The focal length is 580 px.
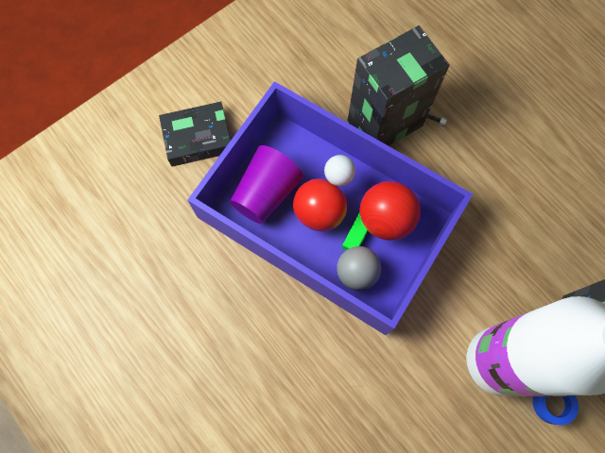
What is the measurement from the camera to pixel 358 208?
0.805 meters

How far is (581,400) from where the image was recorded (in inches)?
28.94

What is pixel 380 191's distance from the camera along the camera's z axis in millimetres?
721

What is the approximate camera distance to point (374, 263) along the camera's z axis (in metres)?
0.727

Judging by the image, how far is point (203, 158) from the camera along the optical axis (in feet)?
2.702

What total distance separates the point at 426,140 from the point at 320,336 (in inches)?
12.58

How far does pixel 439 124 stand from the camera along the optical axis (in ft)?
2.766

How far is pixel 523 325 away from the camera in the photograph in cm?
57.4

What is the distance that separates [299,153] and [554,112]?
0.378 meters

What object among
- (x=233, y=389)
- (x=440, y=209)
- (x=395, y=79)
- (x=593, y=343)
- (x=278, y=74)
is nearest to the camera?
(x=593, y=343)

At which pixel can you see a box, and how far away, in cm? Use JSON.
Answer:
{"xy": [396, 86], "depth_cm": 67.9}

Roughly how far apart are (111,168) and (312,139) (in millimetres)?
289

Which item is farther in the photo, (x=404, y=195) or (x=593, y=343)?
(x=404, y=195)

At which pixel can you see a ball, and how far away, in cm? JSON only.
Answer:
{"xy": [358, 268], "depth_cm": 72.0}

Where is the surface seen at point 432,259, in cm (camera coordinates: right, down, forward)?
(15.9, 4.0, 71.1)

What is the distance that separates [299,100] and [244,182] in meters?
0.133

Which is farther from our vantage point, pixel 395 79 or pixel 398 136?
pixel 398 136

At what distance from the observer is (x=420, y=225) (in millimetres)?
798

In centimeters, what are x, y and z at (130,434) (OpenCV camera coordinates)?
(-21.3, 25.9, 72.3)
